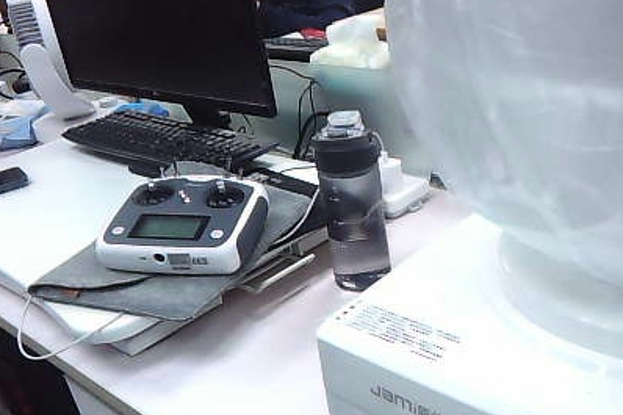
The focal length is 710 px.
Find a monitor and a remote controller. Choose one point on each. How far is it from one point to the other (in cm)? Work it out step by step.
Monitor: pixel (149, 5), depth ≈ 107.5 cm
Remote controller: pixel (182, 224), depth ≈ 79.8 cm
Gap in the image plane ≈ 37.7 cm
Depth gap = 107.5 − 79.8 = 27.7 cm
Total distance = √(gap in the image plane² + depth gap²) = √(37.7² + 27.7²) = 46.8 cm
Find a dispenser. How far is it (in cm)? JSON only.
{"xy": [548, 400], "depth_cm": 33.1}
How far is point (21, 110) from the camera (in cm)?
161.7
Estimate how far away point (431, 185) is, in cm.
110.4
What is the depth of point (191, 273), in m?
0.780
